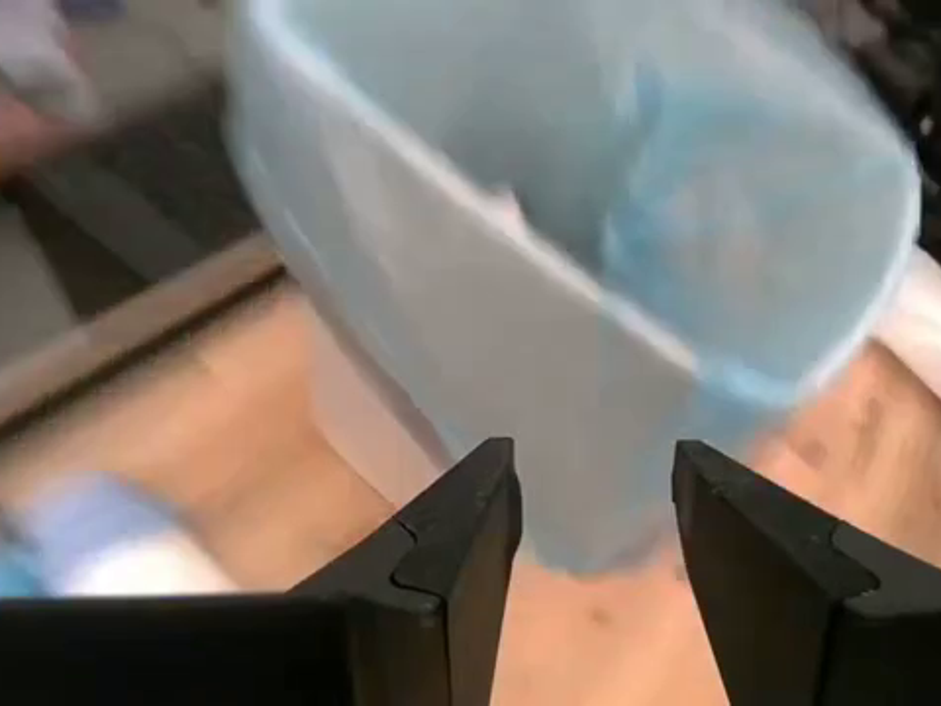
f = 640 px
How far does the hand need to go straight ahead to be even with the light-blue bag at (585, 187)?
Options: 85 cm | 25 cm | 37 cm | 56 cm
25 cm
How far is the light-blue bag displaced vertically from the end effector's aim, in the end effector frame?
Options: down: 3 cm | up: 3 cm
up: 3 cm
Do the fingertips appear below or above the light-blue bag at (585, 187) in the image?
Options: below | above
below
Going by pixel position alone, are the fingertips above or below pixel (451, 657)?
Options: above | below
above
